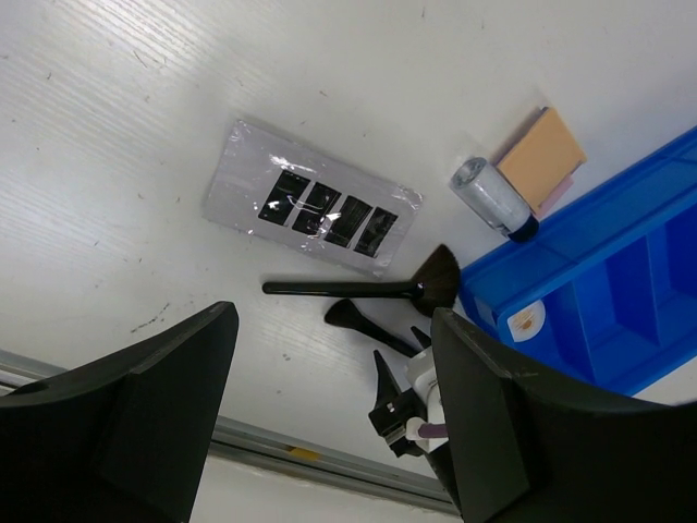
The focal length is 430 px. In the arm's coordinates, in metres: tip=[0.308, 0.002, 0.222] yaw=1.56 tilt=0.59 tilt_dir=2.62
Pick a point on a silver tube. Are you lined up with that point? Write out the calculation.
Silver tube: pixel (490, 196)
Going straight down, the gripper lands at: (259, 192)
Offset right in the image ~ 0.188 m
Offset up in the image ~ -0.009 m
Image right, in the arm's axes = (cos(yaw), sin(yaw)) = (cos(1.56), sin(1.56)) = (0.011, 1.000)
Image up, in the arm's axes = (-sin(yaw), cos(yaw)) = (-1.000, 0.011)
Move = offset right * image right + offset up * image up = 0.188 * (0.011, 1.000) + (-0.009) * (-1.000, 0.011) = (0.011, 0.188) m
Goal = tip + move = (0.308, 0.002) + (0.011, 0.188) = (0.319, 0.190) m
Length of the move = sqrt(0.011**2 + 0.188**2) = 0.188 m
Lined up (within 0.02 m)? 0.188 >= 0.02, so no
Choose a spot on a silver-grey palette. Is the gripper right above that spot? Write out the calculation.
Silver-grey palette: pixel (314, 206)
Going straight down, the gripper lands at: (259, 192)
Offset right in the image ~ 0.043 m
Offset up in the image ~ -0.015 m
Image right, in the arm's axes = (cos(yaw), sin(yaw)) = (cos(1.56), sin(1.56)) = (0.011, 1.000)
Image up, in the arm's axes = (-sin(yaw), cos(yaw)) = (-1.000, 0.011)
Move = offset right * image right + offset up * image up = 0.043 * (0.011, 1.000) + (-0.015) * (-1.000, 0.011) = (0.015, 0.043) m
Goal = tip + move = (0.308, 0.002) + (0.015, 0.043) = (0.323, 0.045) m
Length of the move = sqrt(0.015**2 + 0.043**2) = 0.046 m
Lined up (within 0.02 m)? 0.046 >= 0.02, so no
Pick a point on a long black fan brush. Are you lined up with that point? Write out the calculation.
Long black fan brush: pixel (359, 287)
Going straight down, the gripper lands at: (259, 192)
Offset right in the image ~ 0.082 m
Offset up in the image ~ -0.090 m
Image right, in the arm's axes = (cos(yaw), sin(yaw)) = (cos(1.56), sin(1.56)) = (0.011, 1.000)
Image up, in the arm's axes = (-sin(yaw), cos(yaw)) = (-1.000, 0.011)
Move = offset right * image right + offset up * image up = 0.082 * (0.011, 1.000) + (-0.090) * (-1.000, 0.011) = (0.091, 0.081) m
Goal = tip + move = (0.308, 0.002) + (0.091, 0.081) = (0.399, 0.083) m
Length of the move = sqrt(0.091**2 + 0.081**2) = 0.122 m
Lined up (within 0.02 m)? 0.122 >= 0.02, so no
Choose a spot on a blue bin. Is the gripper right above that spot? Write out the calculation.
Blue bin: pixel (621, 271)
Going straight down, the gripper lands at: (259, 192)
Offset right in the image ~ 0.369 m
Offset up in the image ~ -0.102 m
Image right, in the arm's axes = (cos(yaw), sin(yaw)) = (cos(1.56), sin(1.56)) = (0.011, 1.000)
Image up, in the arm's axes = (-sin(yaw), cos(yaw)) = (-1.000, 0.011)
Move = offset right * image right + offset up * image up = 0.369 * (0.011, 1.000) + (-0.102) * (-1.000, 0.011) = (0.106, 0.368) m
Goal = tip + move = (0.308, 0.002) + (0.106, 0.368) = (0.414, 0.370) m
Length of the move = sqrt(0.106**2 + 0.368**2) = 0.383 m
Lined up (within 0.02 m)? 0.383 >= 0.02, so no
